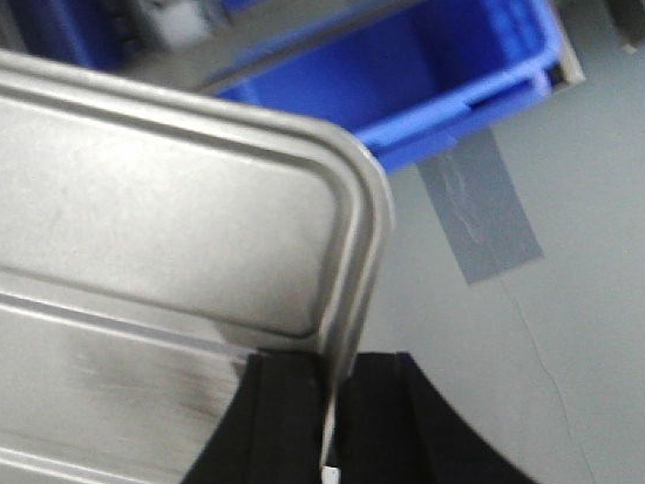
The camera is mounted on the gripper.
Any idea how far the blue bin near (416, 70) is from the point at (212, 121) in inches? Answer in JSON. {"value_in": 30.1}
Assess if the point at (306, 220) is at a larger distance from the camera than the blue bin near (416, 70). Answer in JSON. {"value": false}
How far into the scene is the point at (243, 361), counting from the camera in inches? Answer in JSON. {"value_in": 4.8}
How far from the camera would you say the point at (303, 317) is in inches? Answer in JSON. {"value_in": 4.5}
What's the range from the camera to the point at (26, 322) in inches? Answer in JSON. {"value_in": 4.7}
Give the depth of the point at (278, 342) relative to the camera. Report lengths in inches. Answer in JSON. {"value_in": 4.6}
How far apart, point to point, are the point at (243, 361) and the point at (303, 317) in inches? Answer in JSON. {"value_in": 0.7}
Is the point at (212, 121) nearer than 7 inches to the camera or not? Answer in JSON. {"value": true}
